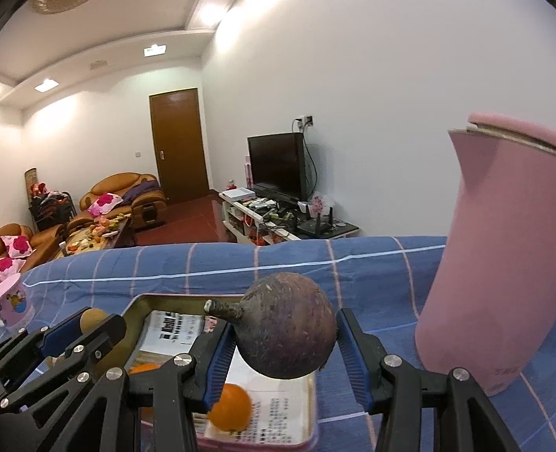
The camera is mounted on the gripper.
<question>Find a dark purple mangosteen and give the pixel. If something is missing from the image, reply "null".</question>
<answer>x=287, y=326</answer>
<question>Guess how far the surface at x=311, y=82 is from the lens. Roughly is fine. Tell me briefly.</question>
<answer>Depth: 1.4 metres.</answer>
